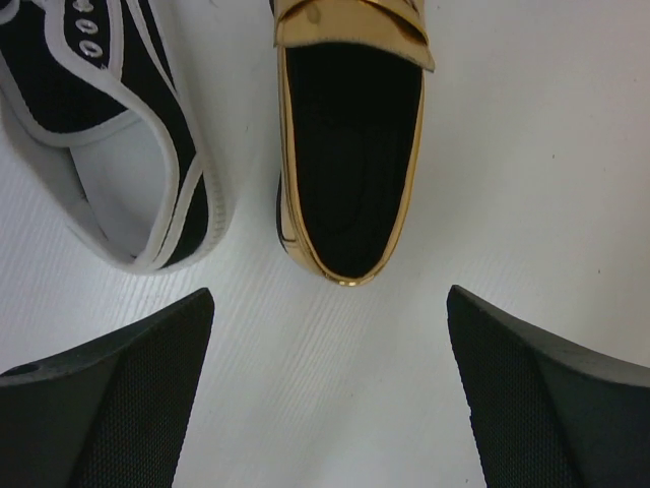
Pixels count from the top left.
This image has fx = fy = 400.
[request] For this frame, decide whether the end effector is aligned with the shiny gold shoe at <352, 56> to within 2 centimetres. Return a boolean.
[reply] false
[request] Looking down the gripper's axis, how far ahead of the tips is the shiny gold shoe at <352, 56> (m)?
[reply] The remaining forward travel before the fingers are even with the shiny gold shoe at <352, 56> is 0.12 metres.
